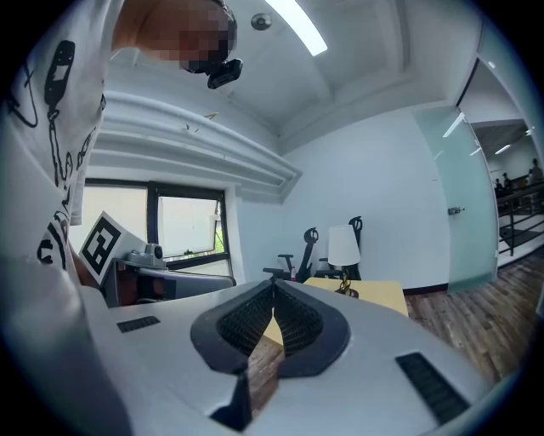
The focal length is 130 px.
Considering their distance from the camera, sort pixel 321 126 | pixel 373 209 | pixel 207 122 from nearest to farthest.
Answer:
pixel 207 122
pixel 373 209
pixel 321 126

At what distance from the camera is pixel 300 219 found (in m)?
2.007

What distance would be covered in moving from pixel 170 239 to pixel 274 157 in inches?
62.64

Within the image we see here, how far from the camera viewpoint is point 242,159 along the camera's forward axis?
1.417m

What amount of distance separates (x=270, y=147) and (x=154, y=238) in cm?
218.4

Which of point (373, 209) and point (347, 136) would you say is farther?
point (347, 136)

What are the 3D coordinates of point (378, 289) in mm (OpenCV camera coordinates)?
(571, 387, 524)

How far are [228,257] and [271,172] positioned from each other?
1.376 metres

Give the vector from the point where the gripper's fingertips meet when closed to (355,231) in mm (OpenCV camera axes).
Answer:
(900, 97, 1138)

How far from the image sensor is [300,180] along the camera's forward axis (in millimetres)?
2019

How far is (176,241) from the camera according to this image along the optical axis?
4.392 feet

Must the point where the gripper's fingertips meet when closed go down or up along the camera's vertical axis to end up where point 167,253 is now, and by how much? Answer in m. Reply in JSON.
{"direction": "down", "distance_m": 0.372}

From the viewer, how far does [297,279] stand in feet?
4.668

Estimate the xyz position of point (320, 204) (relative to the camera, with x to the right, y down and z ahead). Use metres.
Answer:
(0.685, -0.181, 1.799)

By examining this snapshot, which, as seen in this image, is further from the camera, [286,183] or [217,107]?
[286,183]

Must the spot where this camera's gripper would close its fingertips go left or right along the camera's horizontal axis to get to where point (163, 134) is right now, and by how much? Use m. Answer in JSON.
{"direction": "left", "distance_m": 0.894}

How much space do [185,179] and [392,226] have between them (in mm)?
2371

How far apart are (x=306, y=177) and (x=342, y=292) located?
5.726 feet

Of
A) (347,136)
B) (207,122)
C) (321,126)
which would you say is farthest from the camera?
(321,126)

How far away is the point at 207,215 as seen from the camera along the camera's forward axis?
65.12 inches

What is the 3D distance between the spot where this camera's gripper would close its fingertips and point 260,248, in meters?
1.680

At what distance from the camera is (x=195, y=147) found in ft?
3.608

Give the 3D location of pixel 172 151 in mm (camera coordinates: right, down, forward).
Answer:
(-999, -662, 1016)

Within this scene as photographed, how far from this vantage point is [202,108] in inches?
50.26

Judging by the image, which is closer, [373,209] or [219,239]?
[373,209]

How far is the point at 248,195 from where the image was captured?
175.1 centimetres

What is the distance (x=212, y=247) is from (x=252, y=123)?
212.3cm
